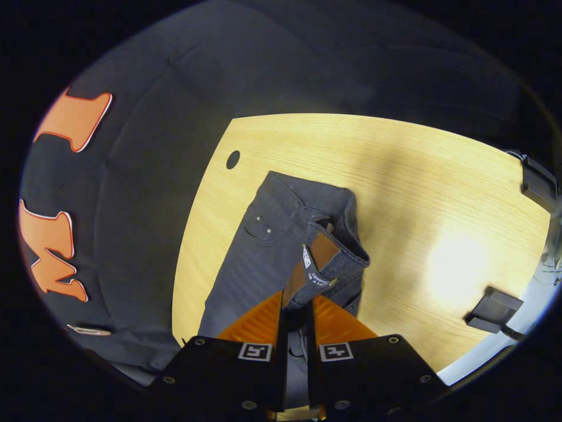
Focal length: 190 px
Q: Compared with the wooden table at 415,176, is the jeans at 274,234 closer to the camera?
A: no
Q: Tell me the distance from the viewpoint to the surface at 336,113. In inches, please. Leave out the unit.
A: 23.3
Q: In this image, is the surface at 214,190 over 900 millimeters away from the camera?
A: no
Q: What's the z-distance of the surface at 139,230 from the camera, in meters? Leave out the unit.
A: 0.415
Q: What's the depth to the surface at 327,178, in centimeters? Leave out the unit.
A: 25.3
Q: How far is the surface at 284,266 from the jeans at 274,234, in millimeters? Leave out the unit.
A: 59
